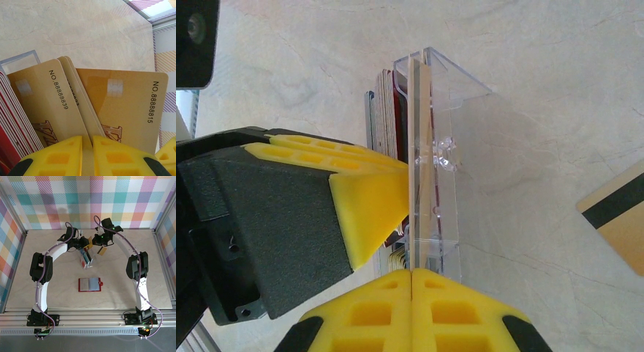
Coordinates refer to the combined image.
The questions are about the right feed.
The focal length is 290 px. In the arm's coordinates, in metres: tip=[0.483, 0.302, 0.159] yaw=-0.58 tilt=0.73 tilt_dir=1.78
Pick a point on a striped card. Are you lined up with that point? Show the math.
Striped card: pixel (618, 220)
Spot straight below the gripper: (513, 227)
Error right in the image ≈ 0.065 m
Error up in the image ≈ 0.009 m
Image right, in the arm's axes = (cos(yaw), sin(yaw)) = (cos(-0.58), sin(-0.58)) = (0.836, -0.548)
Image up, in the arm's axes = (-sin(yaw), cos(yaw)) = (0.548, 0.836)
Move = error right × image right + error up × image up = 0.065 × (0.836, -0.548) + 0.009 × (0.548, 0.836) = (0.059, -0.028) m
New position = tip + move = (0.483, 0.302) + (0.059, -0.028) = (0.542, 0.274) m
Length of the move = √(0.059² + (-0.028)²) = 0.065 m
Lined up (within 0.02 m)? 0.065 ≥ 0.02, so no
